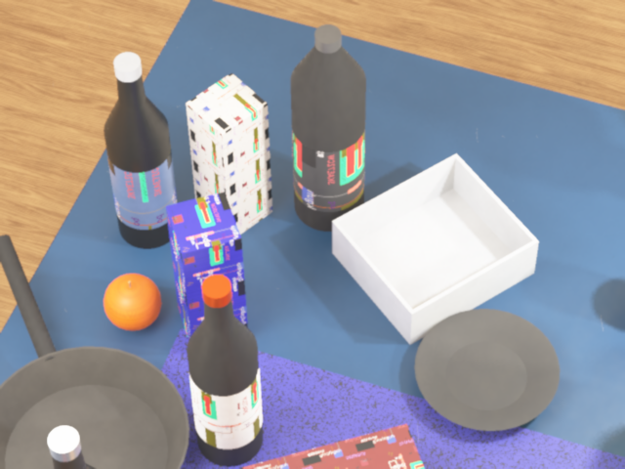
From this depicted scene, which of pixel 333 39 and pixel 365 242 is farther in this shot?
pixel 365 242

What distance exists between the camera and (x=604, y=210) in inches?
91.47

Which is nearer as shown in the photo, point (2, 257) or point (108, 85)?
point (2, 257)

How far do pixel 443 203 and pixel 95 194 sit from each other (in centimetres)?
44.1

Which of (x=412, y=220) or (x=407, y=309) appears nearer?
(x=407, y=309)

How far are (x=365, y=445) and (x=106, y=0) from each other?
156.5 centimetres

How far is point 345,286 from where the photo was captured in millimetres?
2257

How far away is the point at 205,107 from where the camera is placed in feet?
7.081

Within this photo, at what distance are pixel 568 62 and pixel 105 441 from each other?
146.2 cm

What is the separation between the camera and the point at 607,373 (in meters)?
2.178

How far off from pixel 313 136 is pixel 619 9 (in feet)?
4.454

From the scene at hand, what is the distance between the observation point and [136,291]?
218.1 cm

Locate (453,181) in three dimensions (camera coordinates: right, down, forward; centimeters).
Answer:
(17.8, -6.7, 233.1)

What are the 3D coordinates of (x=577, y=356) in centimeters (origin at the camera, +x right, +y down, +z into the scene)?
(31.4, 14.4, 219.3)

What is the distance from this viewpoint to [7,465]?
2.108m

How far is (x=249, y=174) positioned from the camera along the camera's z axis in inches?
87.90

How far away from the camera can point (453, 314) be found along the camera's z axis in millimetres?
2216
